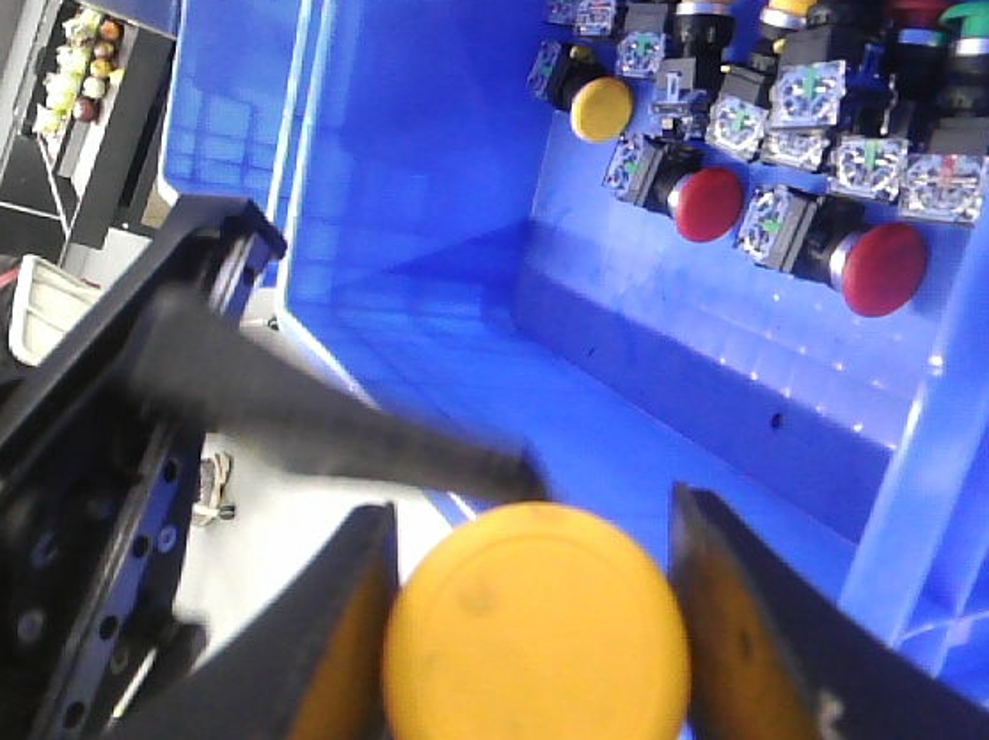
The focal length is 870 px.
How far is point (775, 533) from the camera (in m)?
0.349
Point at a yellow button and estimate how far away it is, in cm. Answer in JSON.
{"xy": [537, 650], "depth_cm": 9.6}
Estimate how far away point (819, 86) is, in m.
0.320
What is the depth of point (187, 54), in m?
0.762
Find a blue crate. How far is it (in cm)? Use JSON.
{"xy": [474, 283], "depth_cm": 55.4}
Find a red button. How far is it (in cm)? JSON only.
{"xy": [885, 272], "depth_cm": 32.2}
